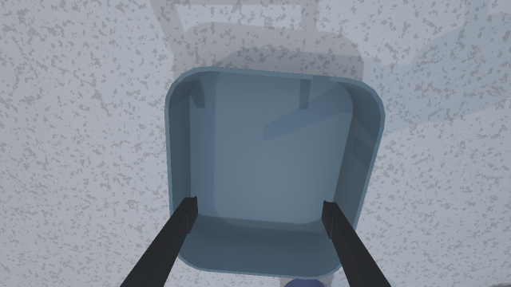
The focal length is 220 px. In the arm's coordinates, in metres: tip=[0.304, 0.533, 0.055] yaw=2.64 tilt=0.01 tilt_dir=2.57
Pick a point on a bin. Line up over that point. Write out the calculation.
Bin: at (268, 166)
Where the gripper would land: (259, 155)
Error right in the picture: about 0.011 m
Error up in the picture: about -0.013 m
Picture right, in the arm's axes = (cos(yaw), sin(yaw)) = (cos(2.64), sin(2.64)) = (-0.877, 0.481)
Picture up, in the arm's axes = (-sin(yaw), cos(yaw)) = (-0.481, -0.877)
Move = error right * picture right + error up * picture up = 0.011 * (-0.877, 0.481) + (-0.013) * (-0.481, -0.877) = (-0.003, 0.017) m
New position = tip + move = (0.304, 0.533) + (-0.003, 0.017) = (0.301, 0.550) m
Length of the move = sqrt((-0.003)^2 + 0.017^2) = 0.017 m
Lined up to begin with (within 0.02 m)? 0.017 < 0.02, so yes
